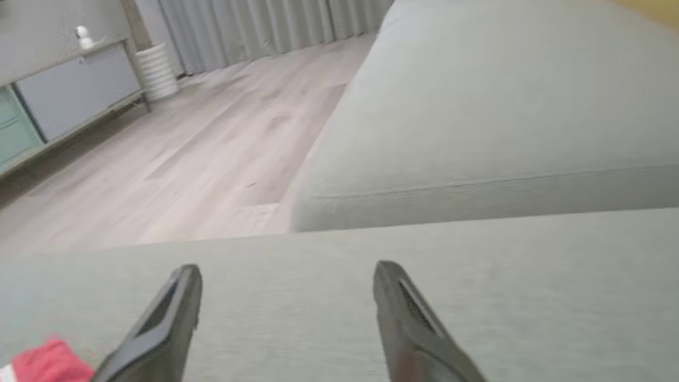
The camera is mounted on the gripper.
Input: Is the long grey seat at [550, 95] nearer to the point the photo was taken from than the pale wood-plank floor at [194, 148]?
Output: yes
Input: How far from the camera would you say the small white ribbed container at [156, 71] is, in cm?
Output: Roughly 316.9 centimetres from the viewpoint.
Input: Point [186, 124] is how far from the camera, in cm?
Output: The camera is 238.0 centimetres from point [186, 124].
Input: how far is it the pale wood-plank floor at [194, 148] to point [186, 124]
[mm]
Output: Close to 508 millimetres.
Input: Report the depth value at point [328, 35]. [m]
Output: Around 3.631 metres.
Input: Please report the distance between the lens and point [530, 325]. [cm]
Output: 22.3 centimetres.
